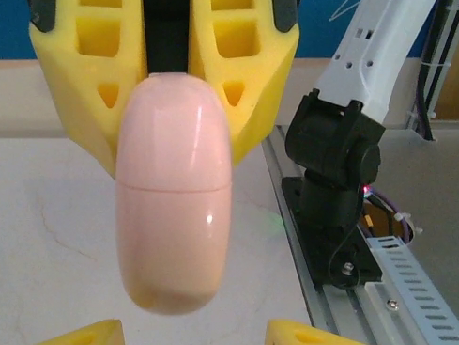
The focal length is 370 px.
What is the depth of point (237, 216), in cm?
46.7
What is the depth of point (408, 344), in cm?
31.0
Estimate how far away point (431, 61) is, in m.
0.61
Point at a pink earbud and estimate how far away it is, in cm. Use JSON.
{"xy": [175, 164], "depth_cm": 6.9}
